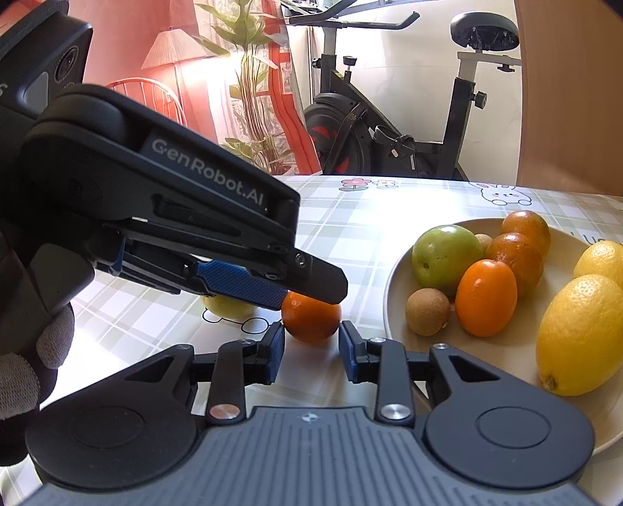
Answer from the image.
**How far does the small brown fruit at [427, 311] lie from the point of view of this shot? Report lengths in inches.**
The estimated depth of the small brown fruit at [427, 311] from the camera is 5.8 in.

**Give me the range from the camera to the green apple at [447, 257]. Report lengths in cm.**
The depth of the green apple at [447, 257] is 16.2 cm.

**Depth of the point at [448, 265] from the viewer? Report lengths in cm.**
The depth of the point at [448, 265] is 16.1 cm.

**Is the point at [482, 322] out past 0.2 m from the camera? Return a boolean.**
False

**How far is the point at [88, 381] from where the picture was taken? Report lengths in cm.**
In camera coordinates, the point at [88, 381] has a depth of 16.5 cm.

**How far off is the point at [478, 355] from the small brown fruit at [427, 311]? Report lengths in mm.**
Going straight from the small brown fruit at [427, 311] to the point at [478, 355] covers 43 mm.

